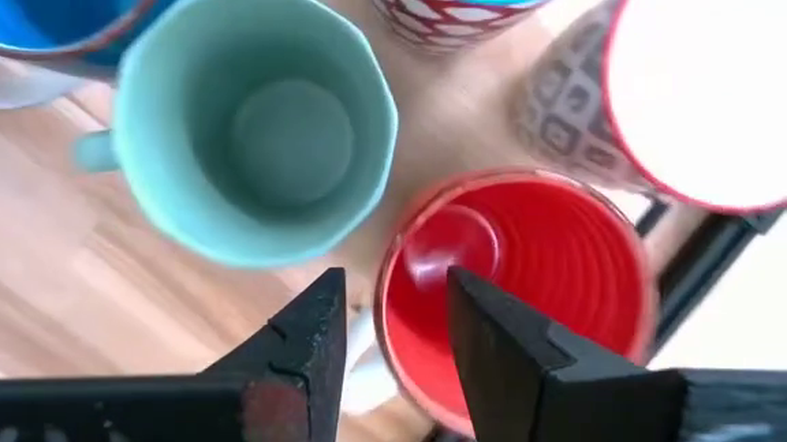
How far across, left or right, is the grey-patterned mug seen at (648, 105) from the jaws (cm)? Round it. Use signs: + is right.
8

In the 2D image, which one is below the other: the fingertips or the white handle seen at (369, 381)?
the white handle seen at (369, 381)

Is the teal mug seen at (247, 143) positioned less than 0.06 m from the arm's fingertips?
no

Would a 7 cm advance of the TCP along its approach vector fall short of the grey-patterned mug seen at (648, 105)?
no

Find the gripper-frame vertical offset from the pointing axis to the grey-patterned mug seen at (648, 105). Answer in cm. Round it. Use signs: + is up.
4

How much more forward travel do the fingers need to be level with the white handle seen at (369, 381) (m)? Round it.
0.14

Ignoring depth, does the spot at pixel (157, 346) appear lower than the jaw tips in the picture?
yes

